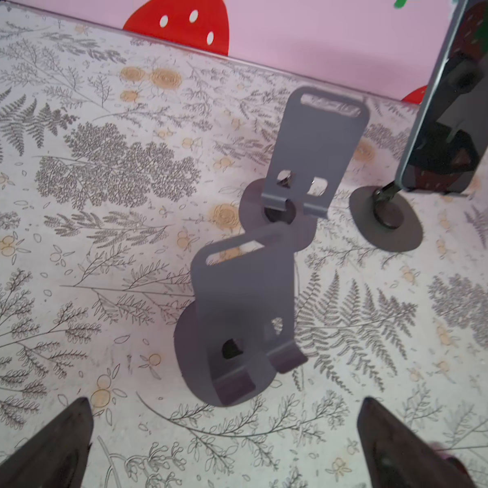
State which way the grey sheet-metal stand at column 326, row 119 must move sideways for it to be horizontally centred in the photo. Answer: Left
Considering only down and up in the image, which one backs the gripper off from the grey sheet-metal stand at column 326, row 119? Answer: Down
